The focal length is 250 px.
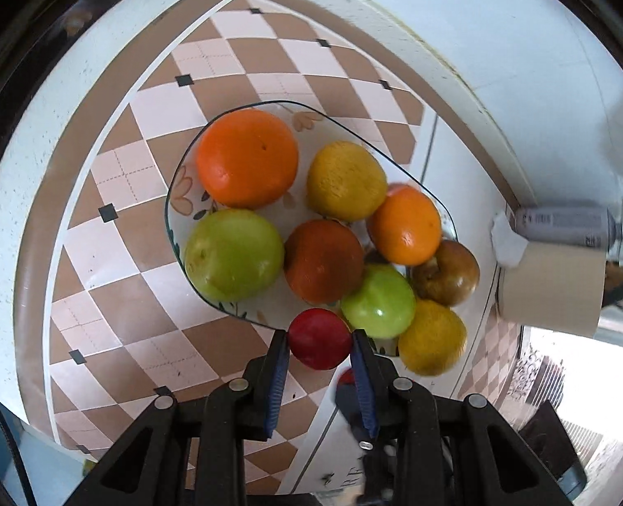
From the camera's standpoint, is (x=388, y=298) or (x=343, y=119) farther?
(x=343, y=119)

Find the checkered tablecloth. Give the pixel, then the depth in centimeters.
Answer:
(123, 287), 14.6 centimeters

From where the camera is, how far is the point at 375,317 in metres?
0.171

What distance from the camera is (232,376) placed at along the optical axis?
0.181 m

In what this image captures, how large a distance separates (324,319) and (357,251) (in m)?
0.059

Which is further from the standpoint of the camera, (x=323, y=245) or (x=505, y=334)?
(x=505, y=334)

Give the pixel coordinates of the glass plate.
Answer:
[180, 176]

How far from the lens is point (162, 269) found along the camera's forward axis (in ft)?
0.520

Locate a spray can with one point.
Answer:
(563, 226)

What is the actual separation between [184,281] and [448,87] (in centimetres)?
37.0

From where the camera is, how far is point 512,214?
0.366 meters

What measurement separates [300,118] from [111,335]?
21.9 centimetres

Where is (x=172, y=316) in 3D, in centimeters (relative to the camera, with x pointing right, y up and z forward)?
(-10.3, -4.5, 16.2)

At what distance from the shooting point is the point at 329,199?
0.157 m

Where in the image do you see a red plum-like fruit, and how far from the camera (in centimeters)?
[319,339], 11.0 centimeters

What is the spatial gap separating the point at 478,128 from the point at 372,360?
0.375 meters

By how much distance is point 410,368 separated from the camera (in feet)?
0.610

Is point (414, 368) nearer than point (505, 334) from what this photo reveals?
Yes

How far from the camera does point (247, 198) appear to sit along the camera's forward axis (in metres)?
0.135

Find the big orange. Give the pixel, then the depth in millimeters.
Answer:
(247,158), 123 millimeters

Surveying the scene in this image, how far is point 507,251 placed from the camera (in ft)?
1.068

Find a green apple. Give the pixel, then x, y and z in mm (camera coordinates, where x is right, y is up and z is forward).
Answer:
(378,302), at (46, -34, 168)

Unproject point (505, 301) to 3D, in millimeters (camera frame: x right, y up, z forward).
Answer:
(329, -77, 330)
